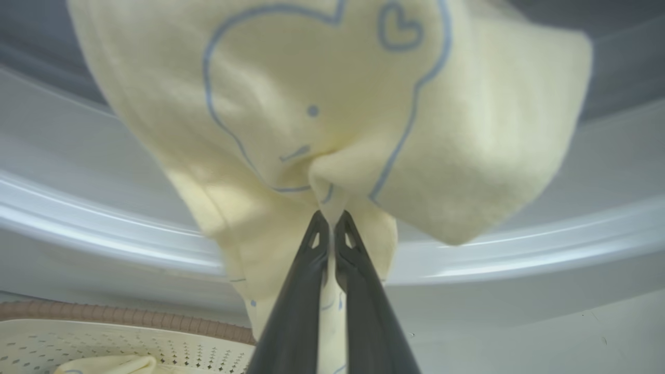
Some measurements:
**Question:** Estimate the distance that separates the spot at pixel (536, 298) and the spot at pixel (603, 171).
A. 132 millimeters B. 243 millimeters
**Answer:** A. 132 millimeters

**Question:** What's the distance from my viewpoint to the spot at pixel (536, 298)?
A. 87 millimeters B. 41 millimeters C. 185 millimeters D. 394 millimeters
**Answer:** C. 185 millimeters

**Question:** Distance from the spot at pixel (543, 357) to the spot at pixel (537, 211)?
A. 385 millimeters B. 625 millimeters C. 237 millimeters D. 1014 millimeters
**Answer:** B. 625 millimeters

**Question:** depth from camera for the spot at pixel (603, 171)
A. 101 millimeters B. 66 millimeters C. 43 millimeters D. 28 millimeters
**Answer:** A. 101 millimeters

